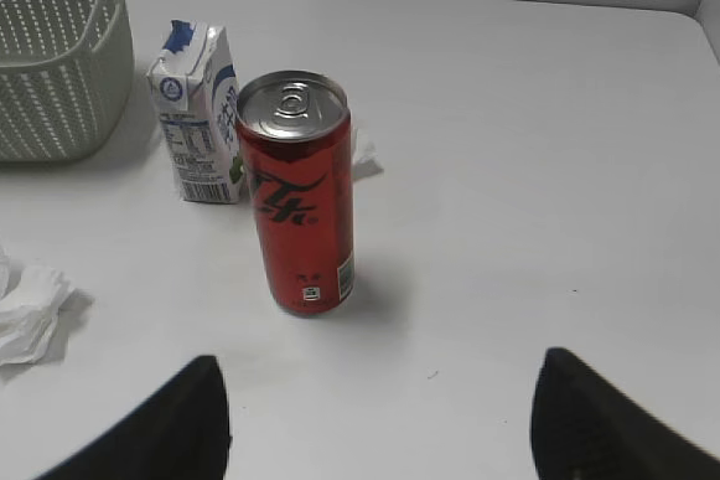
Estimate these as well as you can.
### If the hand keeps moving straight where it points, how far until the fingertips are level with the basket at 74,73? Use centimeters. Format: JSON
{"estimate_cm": 30.4}

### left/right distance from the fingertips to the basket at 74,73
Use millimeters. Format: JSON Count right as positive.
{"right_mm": -186}

